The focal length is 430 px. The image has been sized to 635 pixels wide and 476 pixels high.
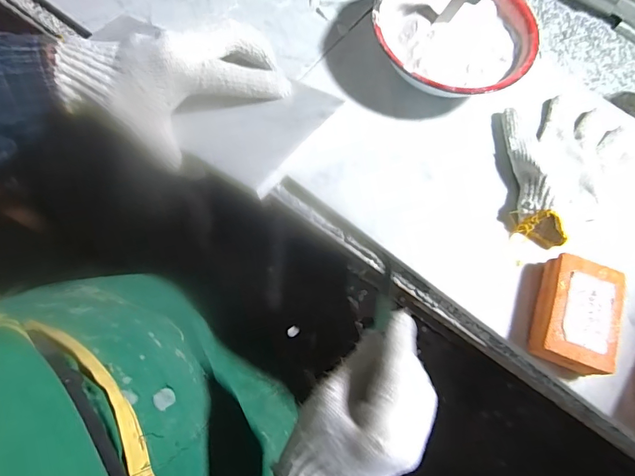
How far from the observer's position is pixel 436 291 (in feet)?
1.325

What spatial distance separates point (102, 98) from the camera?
0.317 metres

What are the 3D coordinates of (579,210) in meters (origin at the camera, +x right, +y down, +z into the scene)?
(0.255, -0.026, 0.428)

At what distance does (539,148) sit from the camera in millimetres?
448

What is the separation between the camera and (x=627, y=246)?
0.423 meters

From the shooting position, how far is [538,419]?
1103 mm

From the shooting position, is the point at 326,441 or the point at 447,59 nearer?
the point at 326,441

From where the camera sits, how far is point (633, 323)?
400 millimetres

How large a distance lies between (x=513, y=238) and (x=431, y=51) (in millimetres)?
203

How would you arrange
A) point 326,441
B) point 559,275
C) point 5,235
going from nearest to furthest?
1. point 326,441
2. point 559,275
3. point 5,235

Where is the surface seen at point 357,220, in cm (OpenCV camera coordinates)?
(3.9, -1.6, 42.0)

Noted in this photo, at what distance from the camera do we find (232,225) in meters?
1.123

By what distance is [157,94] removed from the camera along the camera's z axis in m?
0.316

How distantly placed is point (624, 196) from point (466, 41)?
221 mm

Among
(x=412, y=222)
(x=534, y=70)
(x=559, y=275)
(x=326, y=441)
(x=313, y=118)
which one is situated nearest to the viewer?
(x=326, y=441)

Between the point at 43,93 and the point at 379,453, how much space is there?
335 mm

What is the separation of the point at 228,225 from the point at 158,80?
0.824 metres

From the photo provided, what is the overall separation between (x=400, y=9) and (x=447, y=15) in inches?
1.93

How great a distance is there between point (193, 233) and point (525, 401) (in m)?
0.976

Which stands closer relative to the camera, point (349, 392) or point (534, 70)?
point (349, 392)

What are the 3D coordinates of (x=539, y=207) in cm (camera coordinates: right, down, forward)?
(20.5, -2.7, 40.6)

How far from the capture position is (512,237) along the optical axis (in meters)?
0.422

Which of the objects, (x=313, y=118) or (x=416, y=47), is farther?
(x=416, y=47)
